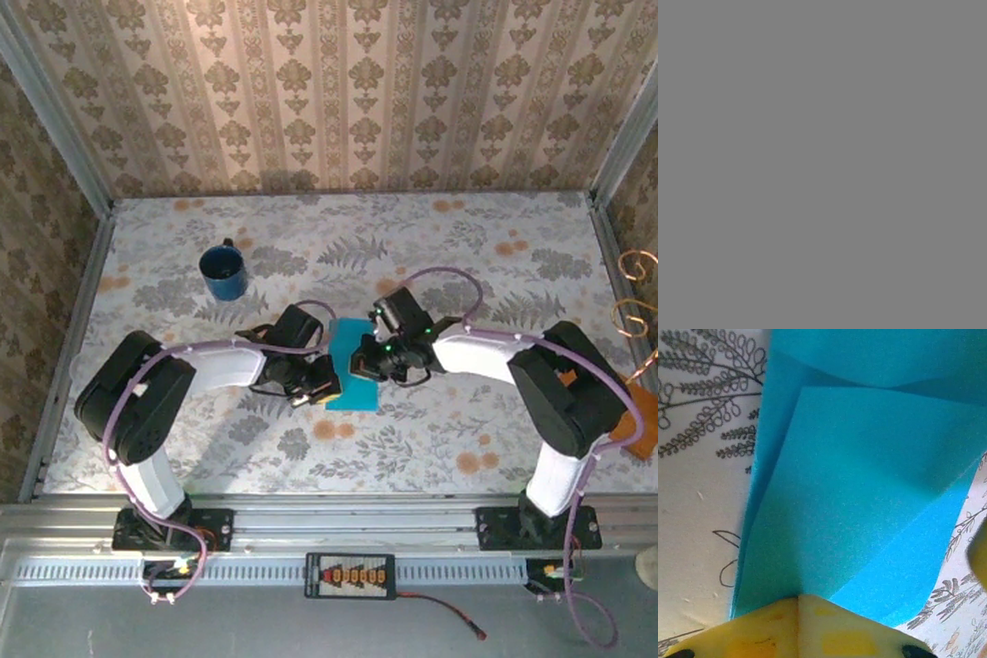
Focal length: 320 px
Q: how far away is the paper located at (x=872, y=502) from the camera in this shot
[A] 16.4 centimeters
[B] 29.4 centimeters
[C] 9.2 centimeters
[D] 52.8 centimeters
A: [C]
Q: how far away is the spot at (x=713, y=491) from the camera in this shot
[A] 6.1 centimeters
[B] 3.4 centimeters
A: [A]
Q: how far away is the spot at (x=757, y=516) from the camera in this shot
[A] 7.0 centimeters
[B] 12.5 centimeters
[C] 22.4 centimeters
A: [A]
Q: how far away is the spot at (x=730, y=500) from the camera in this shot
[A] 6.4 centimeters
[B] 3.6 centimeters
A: [A]
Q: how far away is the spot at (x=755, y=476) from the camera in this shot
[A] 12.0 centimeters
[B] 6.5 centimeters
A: [B]
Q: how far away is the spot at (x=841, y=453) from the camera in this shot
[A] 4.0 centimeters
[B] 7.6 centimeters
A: [B]
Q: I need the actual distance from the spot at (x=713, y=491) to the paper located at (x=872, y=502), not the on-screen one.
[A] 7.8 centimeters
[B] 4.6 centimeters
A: [B]
